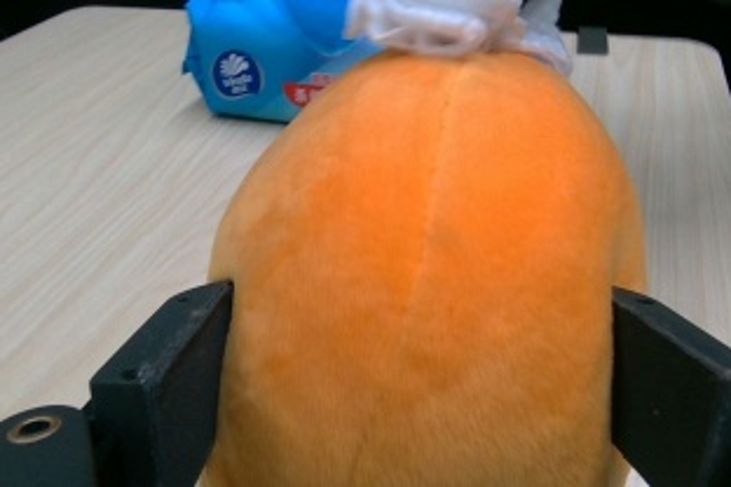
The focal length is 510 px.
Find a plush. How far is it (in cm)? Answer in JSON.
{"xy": [427, 247], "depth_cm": 7.3}
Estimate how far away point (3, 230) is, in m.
0.264
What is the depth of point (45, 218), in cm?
27.0
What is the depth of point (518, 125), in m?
0.081
